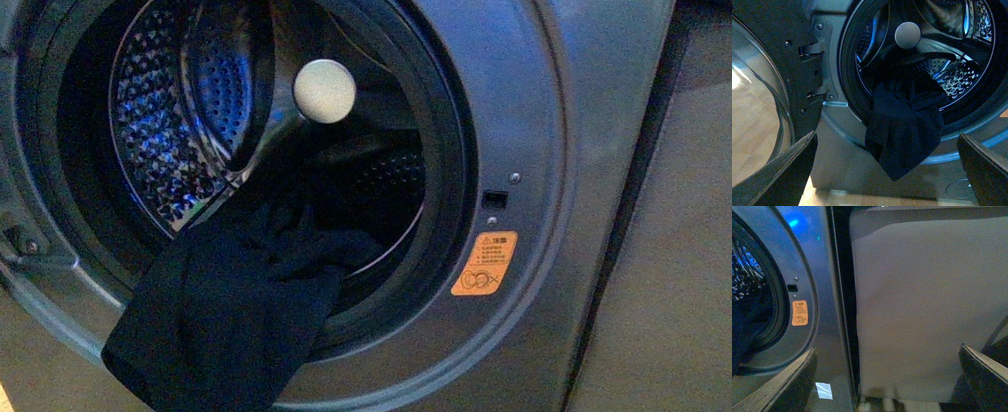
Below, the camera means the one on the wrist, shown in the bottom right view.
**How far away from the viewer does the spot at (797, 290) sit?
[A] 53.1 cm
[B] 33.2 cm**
B

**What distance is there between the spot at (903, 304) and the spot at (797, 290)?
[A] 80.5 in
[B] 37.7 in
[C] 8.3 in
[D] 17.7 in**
C

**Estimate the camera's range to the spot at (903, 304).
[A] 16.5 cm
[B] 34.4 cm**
B

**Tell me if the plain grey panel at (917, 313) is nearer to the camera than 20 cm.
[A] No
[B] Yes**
A

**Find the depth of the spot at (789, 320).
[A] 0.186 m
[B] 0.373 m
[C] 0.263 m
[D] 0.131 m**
B

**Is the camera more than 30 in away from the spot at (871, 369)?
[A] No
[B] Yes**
A

